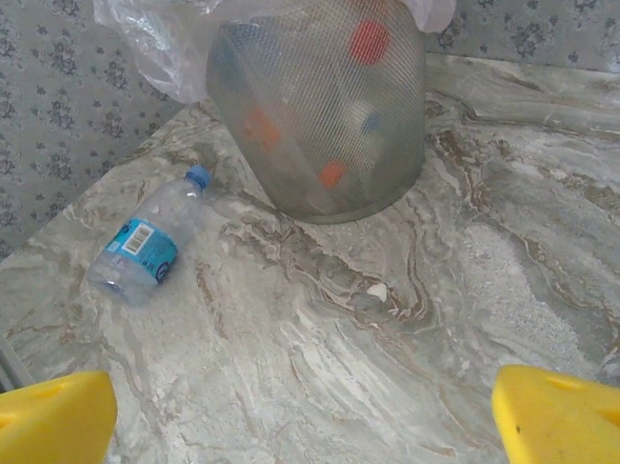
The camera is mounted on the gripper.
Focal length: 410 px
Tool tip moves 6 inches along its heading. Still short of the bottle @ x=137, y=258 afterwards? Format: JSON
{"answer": true}
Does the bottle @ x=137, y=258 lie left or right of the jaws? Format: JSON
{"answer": "left"}
